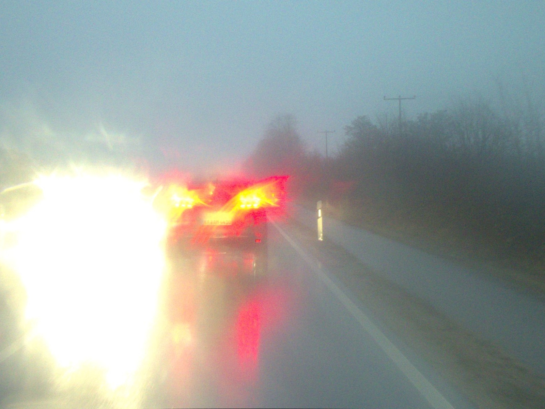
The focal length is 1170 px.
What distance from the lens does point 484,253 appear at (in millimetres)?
28338

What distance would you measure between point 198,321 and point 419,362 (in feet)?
30.8

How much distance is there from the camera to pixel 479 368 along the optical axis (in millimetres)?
10360

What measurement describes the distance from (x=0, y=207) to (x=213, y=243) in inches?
537

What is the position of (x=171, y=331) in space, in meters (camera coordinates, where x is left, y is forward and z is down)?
(1.62, 18.76, 2.02)

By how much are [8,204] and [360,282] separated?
48.5 feet

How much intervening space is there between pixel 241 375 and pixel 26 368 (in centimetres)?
920

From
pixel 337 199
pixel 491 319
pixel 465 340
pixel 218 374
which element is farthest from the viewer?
pixel 337 199

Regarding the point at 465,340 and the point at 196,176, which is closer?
the point at 465,340

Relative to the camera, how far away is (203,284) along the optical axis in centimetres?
1887

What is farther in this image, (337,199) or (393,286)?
(337,199)

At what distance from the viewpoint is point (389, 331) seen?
39.7ft

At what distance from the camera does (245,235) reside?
743 inches

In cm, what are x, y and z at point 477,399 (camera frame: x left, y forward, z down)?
(-152, 870, 144)

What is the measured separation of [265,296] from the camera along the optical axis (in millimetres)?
18946

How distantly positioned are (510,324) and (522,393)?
4.81m

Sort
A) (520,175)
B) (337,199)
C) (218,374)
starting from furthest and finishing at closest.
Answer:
(337,199), (520,175), (218,374)

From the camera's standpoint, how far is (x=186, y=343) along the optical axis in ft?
61.6

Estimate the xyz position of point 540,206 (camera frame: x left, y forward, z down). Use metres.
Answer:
(-5.79, 25.31, 0.05)

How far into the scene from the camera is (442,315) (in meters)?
14.6

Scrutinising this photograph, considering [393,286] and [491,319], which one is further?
[393,286]

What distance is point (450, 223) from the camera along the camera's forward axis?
118ft

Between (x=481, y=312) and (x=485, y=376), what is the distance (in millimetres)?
5405
